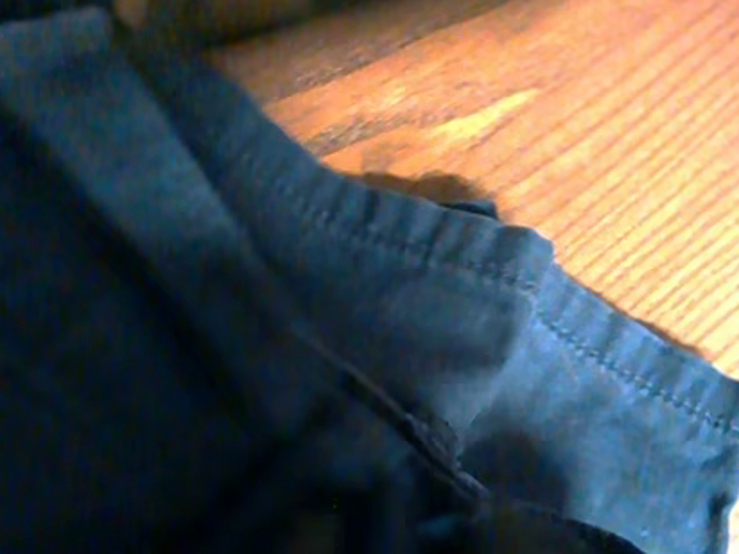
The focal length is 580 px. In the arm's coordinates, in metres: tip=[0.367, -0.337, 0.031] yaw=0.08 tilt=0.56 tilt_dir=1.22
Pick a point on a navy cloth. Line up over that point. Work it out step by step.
Navy cloth: at (176, 337)
Going straight down, the gripper lands at: (368, 467)
Gap right in the image ≈ -0.040 m
Gap up in the image ≈ 0.028 m
Image right, in the arm's axes = (cos(yaw), sin(yaw)) = (cos(0.08), sin(0.08)) = (0.997, 0.080)
Image up, in the arm's axes = (-sin(yaw), cos(yaw)) = (-0.080, 0.997)
Move = gap right · image right + gap up · image up = -0.040 · (0.997, 0.080) + 0.028 · (-0.080, 0.997) = (-0.042, 0.025) m
New position = tip + move = (0.367, -0.337) + (-0.042, 0.025) = (0.325, -0.312) m
Length of the move = √((-0.042)² + 0.025²) = 0.049 m
Lined up before moving (within 0.02 m)? 0.049 ≥ 0.02, so no
